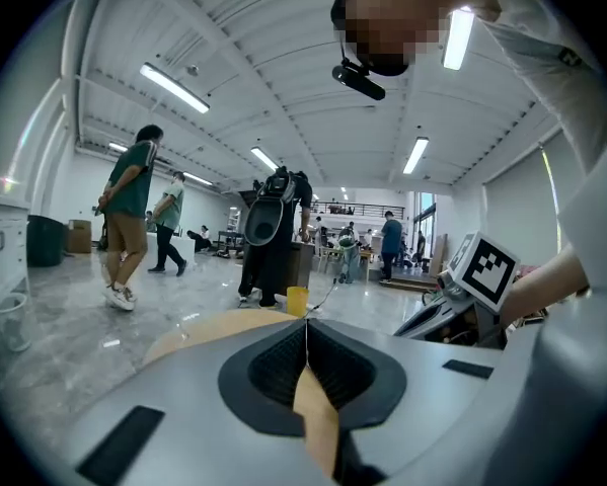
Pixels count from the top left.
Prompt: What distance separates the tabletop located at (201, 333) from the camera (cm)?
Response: Roughly 33.4 cm.

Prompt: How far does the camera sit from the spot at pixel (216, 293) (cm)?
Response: Estimated at 174.0 cm.

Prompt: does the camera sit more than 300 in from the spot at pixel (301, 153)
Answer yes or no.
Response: No.

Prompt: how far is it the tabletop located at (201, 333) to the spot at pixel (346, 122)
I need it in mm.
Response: Around 3114 mm.

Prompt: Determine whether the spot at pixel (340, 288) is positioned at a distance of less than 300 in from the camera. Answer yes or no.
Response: Yes.

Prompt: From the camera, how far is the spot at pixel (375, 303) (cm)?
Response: It's roughly 210.3 cm from the lens.

